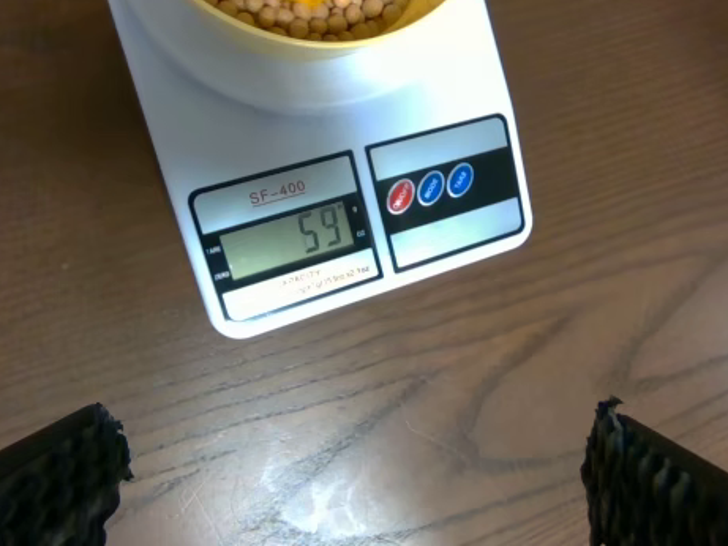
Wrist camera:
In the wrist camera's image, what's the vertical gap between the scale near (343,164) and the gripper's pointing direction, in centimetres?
1.6 centimetres up in the wrist view.
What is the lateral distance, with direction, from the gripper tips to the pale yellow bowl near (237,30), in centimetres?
For the pale yellow bowl near (237,30): 3.4 centimetres left.
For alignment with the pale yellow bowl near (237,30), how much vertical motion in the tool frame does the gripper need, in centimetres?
A correction of 6.8 centimetres up.
